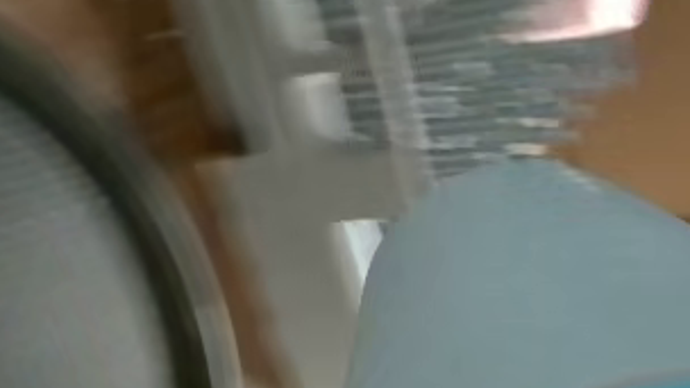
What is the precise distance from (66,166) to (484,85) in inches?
13.68

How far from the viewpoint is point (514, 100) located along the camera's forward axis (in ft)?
1.711

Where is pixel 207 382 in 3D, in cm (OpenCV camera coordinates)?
(-6.0, 8.3, 32.4)

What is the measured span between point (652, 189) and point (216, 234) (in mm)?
713

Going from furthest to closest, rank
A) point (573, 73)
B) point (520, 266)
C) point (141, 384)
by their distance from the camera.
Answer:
point (573, 73), point (141, 384), point (520, 266)

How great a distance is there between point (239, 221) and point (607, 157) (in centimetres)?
67.2

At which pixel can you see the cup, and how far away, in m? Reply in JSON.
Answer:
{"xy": [638, 380], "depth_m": 0.066}

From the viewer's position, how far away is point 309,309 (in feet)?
1.233

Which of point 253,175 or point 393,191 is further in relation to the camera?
point 253,175

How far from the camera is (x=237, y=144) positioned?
13.92 inches

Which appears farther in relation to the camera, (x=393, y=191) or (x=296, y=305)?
(x=296, y=305)

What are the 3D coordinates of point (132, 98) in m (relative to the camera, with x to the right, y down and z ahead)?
(-0.090, -0.040, 0.311)

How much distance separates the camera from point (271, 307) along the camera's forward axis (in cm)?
38.5

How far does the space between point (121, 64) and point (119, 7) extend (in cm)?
2.4

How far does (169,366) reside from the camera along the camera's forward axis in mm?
318

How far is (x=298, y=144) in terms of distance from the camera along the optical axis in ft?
1.091

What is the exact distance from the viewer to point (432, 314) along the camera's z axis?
0.312ft

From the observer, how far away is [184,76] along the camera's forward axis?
0.338 m
